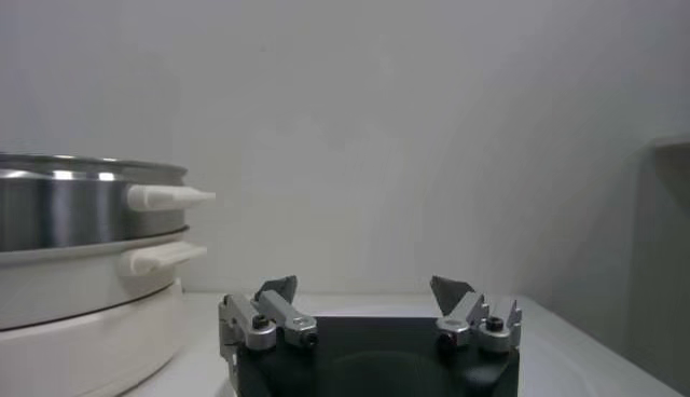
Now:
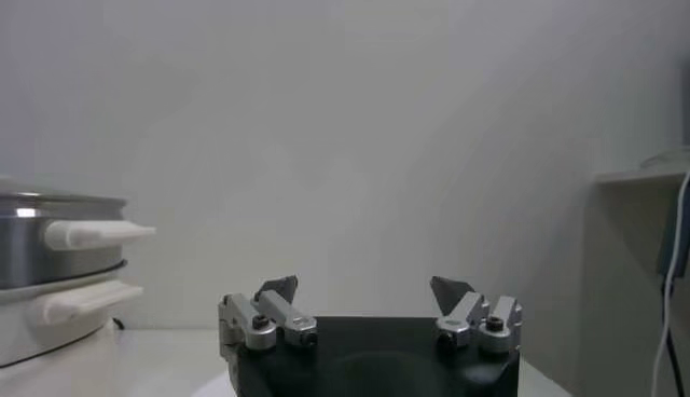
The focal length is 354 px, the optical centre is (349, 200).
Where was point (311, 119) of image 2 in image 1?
[352, 88]
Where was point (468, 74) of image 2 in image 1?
[514, 37]
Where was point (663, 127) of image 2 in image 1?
out of view
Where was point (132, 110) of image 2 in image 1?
[181, 85]
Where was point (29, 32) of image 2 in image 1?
[88, 14]
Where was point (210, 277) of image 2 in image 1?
[259, 244]
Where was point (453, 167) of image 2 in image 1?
[497, 134]
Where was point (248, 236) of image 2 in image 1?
[293, 205]
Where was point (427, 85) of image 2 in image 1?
[471, 50]
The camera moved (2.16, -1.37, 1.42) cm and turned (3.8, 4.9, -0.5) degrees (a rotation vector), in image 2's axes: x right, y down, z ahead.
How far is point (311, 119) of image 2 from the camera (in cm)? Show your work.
Same point in image 1: (352, 88)
Lens distortion: small
Corrected for the turn = (352, 88) rotated by (-3.8, -4.9, 0.5) degrees = (323, 113)
Shift in x = 323 - 311 = 12 px
Pixels from centre = 323 - 349 = -26 px
Depth = (focal length * move right - pixels from centre * move ahead) / shift = (354 * 2.16 - (-26) * 1.42) / 12 = (764.64 - (-36.92)) / 12 = 801.56 / 12 = 66.8 cm
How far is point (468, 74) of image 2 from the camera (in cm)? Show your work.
Same point in image 1: (514, 37)
Lens distortion: small
Corrected for the turn = (514, 37) rotated by (-3.8, -4.9, 0.5) degrees = (476, 71)
Shift in x = 476 - 468 = 8 px, too small to triangulate
Estimated depth ~ 67.2 cm
